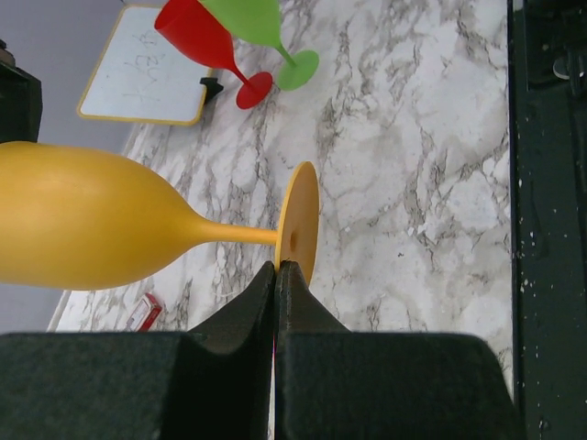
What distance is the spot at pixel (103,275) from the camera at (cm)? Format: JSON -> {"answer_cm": 17.2}
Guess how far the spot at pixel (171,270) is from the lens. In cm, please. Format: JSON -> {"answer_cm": 51.7}
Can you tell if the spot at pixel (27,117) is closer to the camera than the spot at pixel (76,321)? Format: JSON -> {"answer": true}
